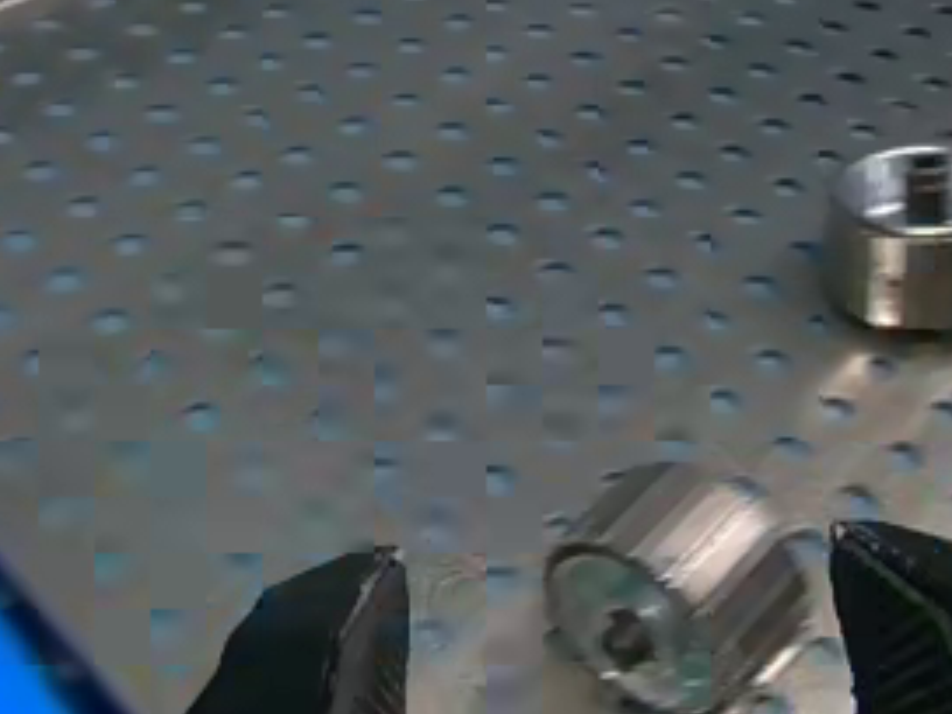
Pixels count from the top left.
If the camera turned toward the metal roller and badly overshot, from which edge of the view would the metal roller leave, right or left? left
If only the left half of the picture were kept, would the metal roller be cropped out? yes
